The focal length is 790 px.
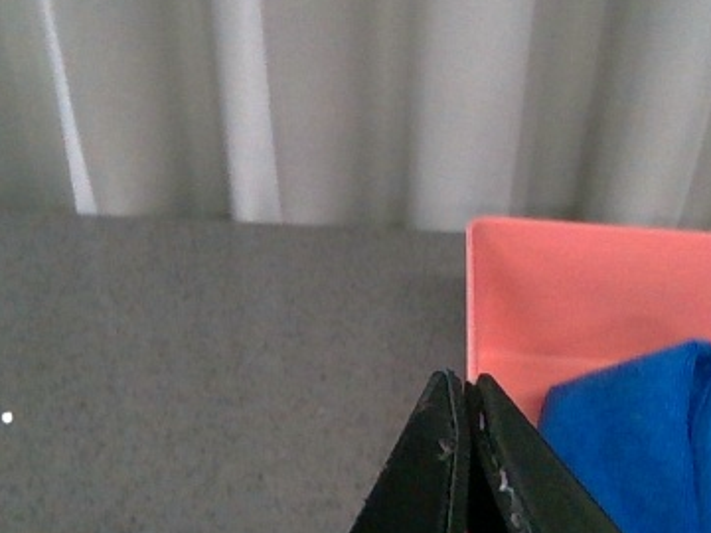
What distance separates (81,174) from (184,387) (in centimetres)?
25.0

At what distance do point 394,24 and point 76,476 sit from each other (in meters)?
0.375

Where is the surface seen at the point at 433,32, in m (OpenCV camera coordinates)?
(0.057, -0.172, 0.568)

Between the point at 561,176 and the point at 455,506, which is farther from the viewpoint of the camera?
the point at 561,176

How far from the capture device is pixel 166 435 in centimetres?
47.4

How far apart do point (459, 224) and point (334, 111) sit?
0.143 metres

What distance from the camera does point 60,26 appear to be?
573 mm

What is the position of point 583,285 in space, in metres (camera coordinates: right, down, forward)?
(0.143, 0.011, 0.490)

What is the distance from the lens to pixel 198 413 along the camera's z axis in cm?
48.9

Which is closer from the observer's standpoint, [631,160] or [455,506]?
[455,506]

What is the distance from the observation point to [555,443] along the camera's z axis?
41.3cm

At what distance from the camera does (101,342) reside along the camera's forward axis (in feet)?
1.778

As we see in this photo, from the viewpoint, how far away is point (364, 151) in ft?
2.117

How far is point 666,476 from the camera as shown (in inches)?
14.37

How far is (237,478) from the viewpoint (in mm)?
448

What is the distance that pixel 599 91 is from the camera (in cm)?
60.1

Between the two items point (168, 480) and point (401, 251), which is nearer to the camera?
point (168, 480)

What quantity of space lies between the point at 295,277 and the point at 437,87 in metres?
0.182

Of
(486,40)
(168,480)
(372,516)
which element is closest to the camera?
(372,516)

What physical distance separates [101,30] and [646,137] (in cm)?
42.5

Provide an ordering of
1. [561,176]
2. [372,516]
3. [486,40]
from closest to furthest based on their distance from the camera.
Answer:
[372,516], [486,40], [561,176]

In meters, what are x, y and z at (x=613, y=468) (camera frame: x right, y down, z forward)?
(0.125, 0.098, 0.382)

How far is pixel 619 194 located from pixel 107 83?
420mm
